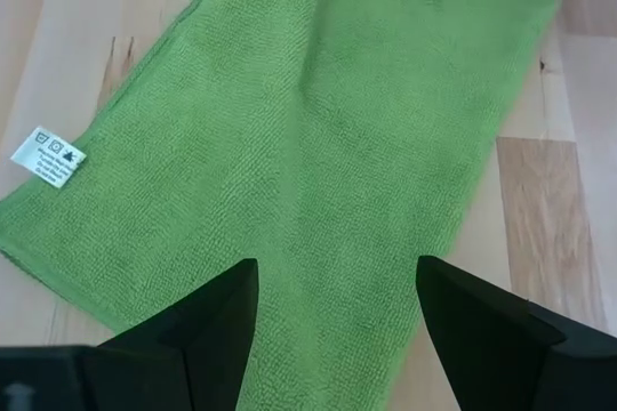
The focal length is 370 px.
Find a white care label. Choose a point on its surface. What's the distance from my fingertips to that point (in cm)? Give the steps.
Where the fingertips would meet: at (335, 274), depth ≈ 11.0 cm
White care label: at (49, 156), depth ≈ 18.3 cm
Ahead = object depth - fingertip depth = 18.3 - 11.0 = 7.3 cm
Right of the fingertips ≈ -13.5 cm
Down from the fingertips ≈ -4.5 cm
Straight-line distance = sqrt(ahead^2 + right^2 + down^2) = sqrt(7.3^2 + (-13.5)^2 + (-4.5)^2) = 16.0 cm
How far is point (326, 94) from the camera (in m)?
0.206
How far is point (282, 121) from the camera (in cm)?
20.0
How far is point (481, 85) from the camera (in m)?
0.214
